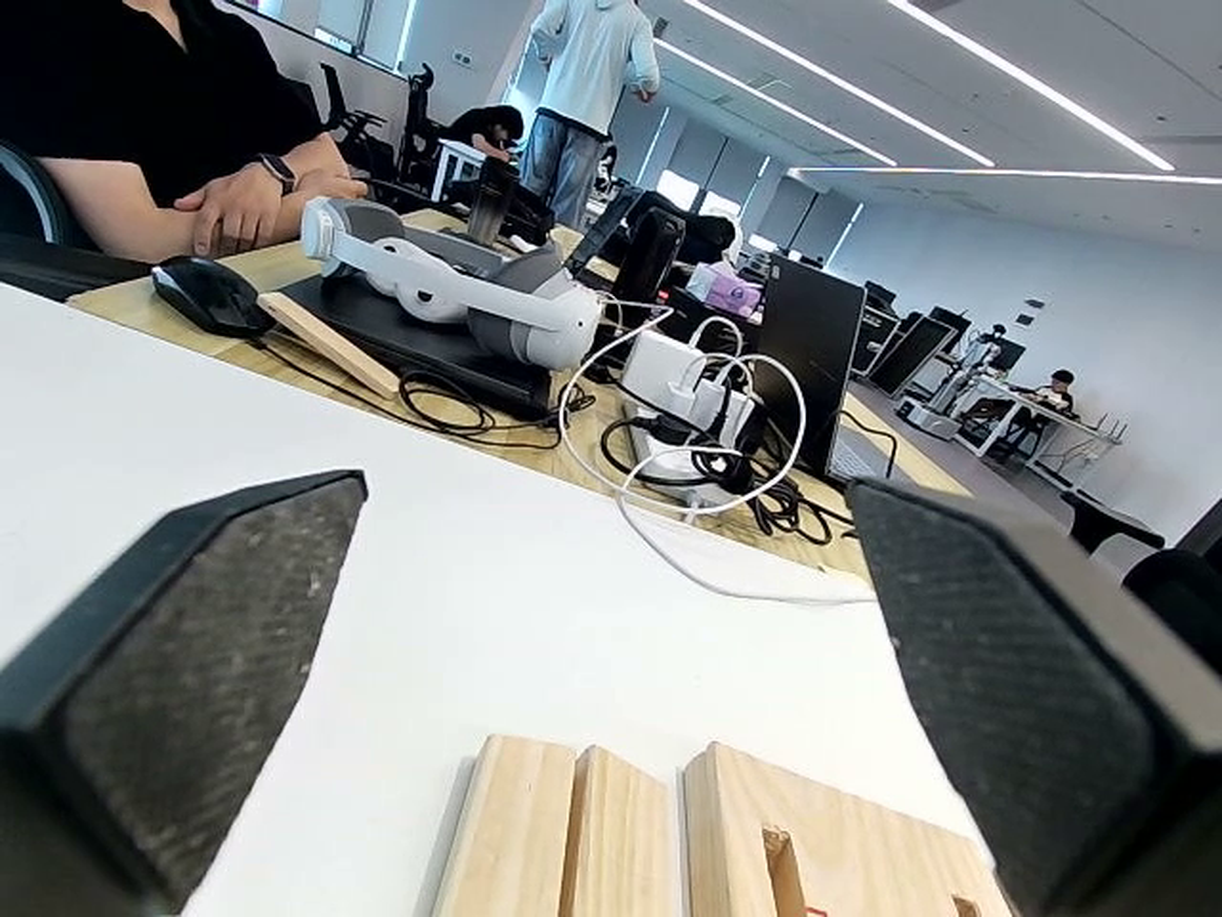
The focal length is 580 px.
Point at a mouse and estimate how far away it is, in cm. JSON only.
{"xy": [201, 287], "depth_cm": 47.3}
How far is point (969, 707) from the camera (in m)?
0.065
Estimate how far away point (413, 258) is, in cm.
56.3
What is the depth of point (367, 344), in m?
0.527
